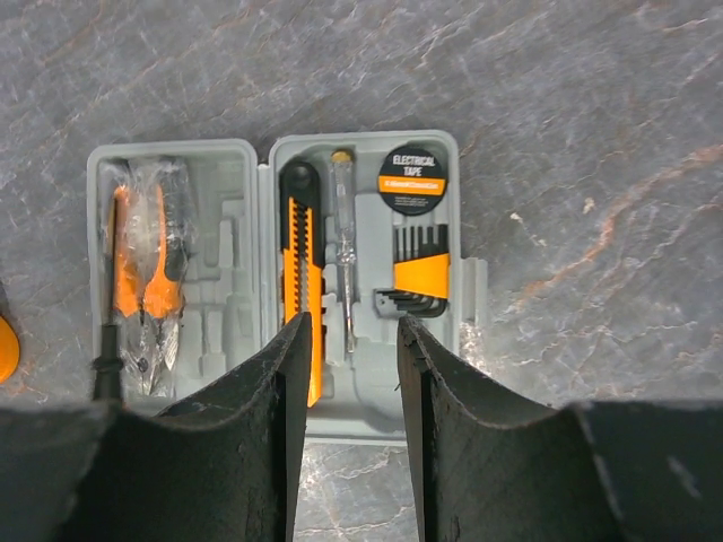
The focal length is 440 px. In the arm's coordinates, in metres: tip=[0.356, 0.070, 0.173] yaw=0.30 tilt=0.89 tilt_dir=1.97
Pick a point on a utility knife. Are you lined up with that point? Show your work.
Utility knife: pixel (295, 242)
Where the gripper would land if it went straight down: (380, 298)
Offset right in the image ≈ -0.055 m
Offset up in the image ≈ 0.038 m
Image right, in the arm's axes = (cos(yaw), sin(yaw)) = (cos(0.30), sin(0.30)) = (0.955, 0.296)
Image up, in the arm's axes = (-sin(yaw), cos(yaw)) = (-0.296, 0.955)
Move = offset right * image right + offset up * image up = -0.055 * (0.955, 0.296) + 0.038 * (-0.296, 0.955) = (-0.064, 0.020) m
Goal = tip + move = (0.356, 0.070) + (-0.064, 0.020) = (0.292, 0.090) m
Distance to move = sqrt((-0.064)^2 + 0.020^2) = 0.067 m
Lined up (within 0.02 m)? 0.067 >= 0.02, so no
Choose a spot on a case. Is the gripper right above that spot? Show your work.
Case: pixel (232, 242)
Where the gripper would land if it went straight down: (380, 298)
Offset right in the image ≈ -0.100 m
Offset up in the image ≈ 0.039 m
Image right, in the arm's axes = (cos(yaw), sin(yaw)) = (cos(0.30), sin(0.30)) = (0.955, 0.296)
Image up, in the arm's axes = (-sin(yaw), cos(yaw)) = (-0.296, 0.955)
Move = offset right * image right + offset up * image up = -0.100 * (0.955, 0.296) + 0.039 * (-0.296, 0.955) = (-0.107, 0.008) m
Goal = tip + move = (0.356, 0.070) + (-0.107, 0.008) = (0.249, 0.078) m
Distance to move = sqrt((-0.107)^2 + 0.008^2) = 0.107 m
Lined up (within 0.02 m)? 0.107 >= 0.02, so no
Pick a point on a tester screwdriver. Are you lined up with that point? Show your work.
Tester screwdriver: pixel (342, 220)
Where the gripper would land if it went straight down: (380, 298)
Offset right in the image ≈ -0.025 m
Offset up in the image ≈ 0.053 m
Image right, in the arm's axes = (cos(yaw), sin(yaw)) = (cos(0.30), sin(0.30)) = (0.955, 0.296)
Image up, in the arm's axes = (-sin(yaw), cos(yaw)) = (-0.296, 0.955)
Move = offset right * image right + offset up * image up = -0.025 * (0.955, 0.296) + 0.053 * (-0.296, 0.955) = (-0.040, 0.043) m
Goal = tip + move = (0.356, 0.070) + (-0.040, 0.043) = (0.316, 0.113) m
Distance to move = sqrt((-0.040)^2 + 0.043^2) = 0.059 m
Lined up (within 0.02 m)? 0.059 >= 0.02, so no
